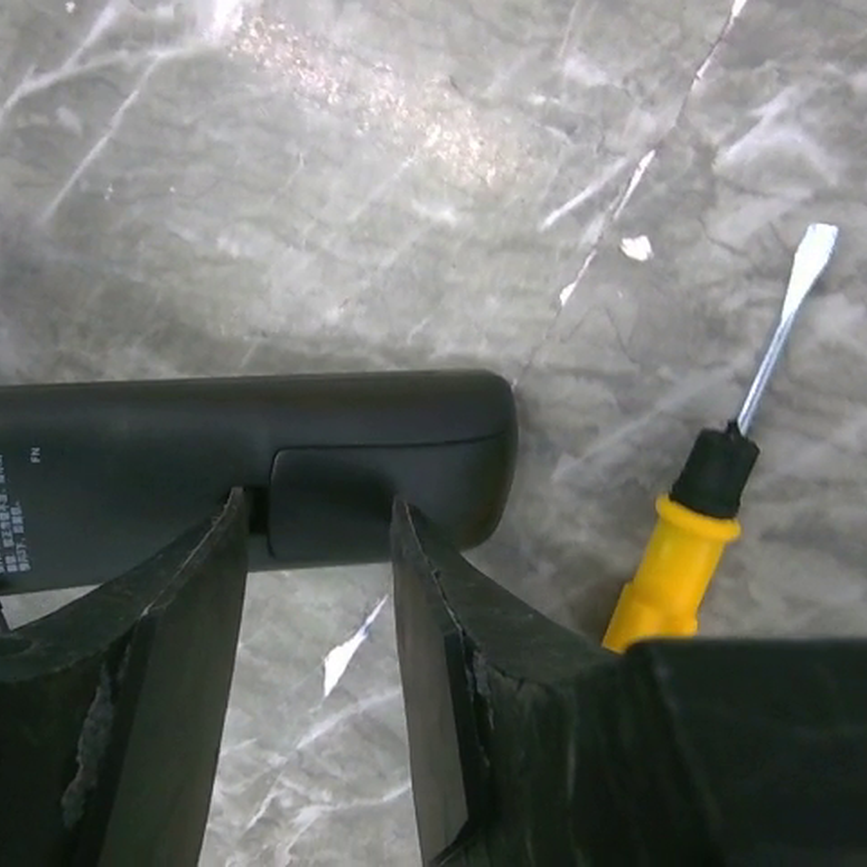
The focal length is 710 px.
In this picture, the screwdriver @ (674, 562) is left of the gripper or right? Right.
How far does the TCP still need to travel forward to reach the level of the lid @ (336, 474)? ~0.009m.
